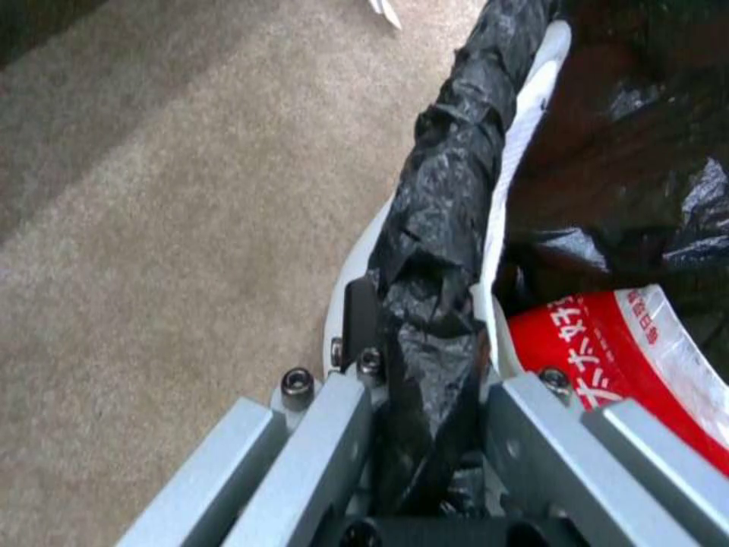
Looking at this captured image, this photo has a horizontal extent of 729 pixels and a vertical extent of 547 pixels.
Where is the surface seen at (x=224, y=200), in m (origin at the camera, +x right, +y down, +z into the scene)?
(-0.149, -0.059, 0.395)

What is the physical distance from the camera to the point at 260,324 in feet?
1.21

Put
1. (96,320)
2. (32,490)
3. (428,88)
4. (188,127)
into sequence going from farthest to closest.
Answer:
(428,88)
(188,127)
(96,320)
(32,490)

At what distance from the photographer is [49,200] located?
34.9 centimetres

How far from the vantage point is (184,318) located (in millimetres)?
351

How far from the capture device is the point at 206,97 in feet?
1.39

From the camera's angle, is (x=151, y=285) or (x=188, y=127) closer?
(x=151, y=285)

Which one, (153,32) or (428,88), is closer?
(153,32)

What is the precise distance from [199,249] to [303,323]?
0.12 metres

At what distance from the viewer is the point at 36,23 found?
0.40m

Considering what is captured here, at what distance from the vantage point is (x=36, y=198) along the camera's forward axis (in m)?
0.35

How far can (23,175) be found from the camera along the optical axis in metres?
0.35

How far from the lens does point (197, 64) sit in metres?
0.43

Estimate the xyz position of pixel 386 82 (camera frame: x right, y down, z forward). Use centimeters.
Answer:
(3.1, -19.6, 50.3)

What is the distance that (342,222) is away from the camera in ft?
1.39

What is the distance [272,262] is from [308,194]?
0.247 feet

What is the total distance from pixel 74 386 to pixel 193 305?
0.10m

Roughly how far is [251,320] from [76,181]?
0.20 meters

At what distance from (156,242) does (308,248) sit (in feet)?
0.49

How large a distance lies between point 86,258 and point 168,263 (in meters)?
0.07

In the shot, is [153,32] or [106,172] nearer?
[106,172]

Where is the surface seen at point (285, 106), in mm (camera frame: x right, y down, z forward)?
(-94, -152, 449)

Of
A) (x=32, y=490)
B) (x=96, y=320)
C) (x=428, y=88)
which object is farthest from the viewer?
(x=428, y=88)
